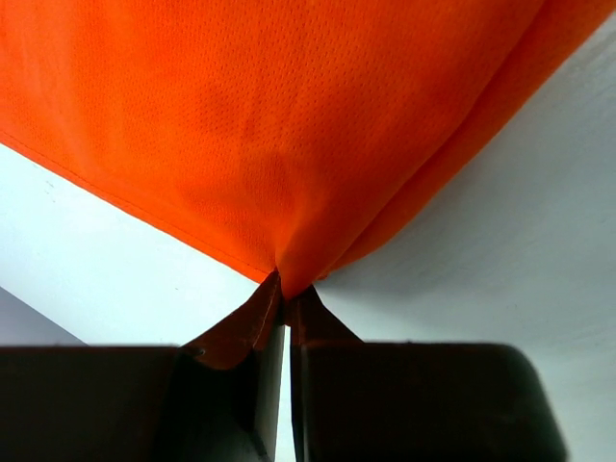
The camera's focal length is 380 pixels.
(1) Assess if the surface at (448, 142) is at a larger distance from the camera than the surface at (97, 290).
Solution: no
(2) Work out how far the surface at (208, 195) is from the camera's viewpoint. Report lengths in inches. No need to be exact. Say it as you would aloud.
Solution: five inches
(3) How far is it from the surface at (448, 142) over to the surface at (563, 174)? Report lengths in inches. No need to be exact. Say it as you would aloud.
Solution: one inch
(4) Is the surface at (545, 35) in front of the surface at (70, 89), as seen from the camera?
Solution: yes
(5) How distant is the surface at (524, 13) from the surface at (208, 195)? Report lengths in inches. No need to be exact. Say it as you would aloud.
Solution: four inches
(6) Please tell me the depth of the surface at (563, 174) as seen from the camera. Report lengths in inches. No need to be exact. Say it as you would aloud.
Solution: three inches
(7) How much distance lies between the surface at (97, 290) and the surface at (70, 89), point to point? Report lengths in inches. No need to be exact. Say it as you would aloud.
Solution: seven inches
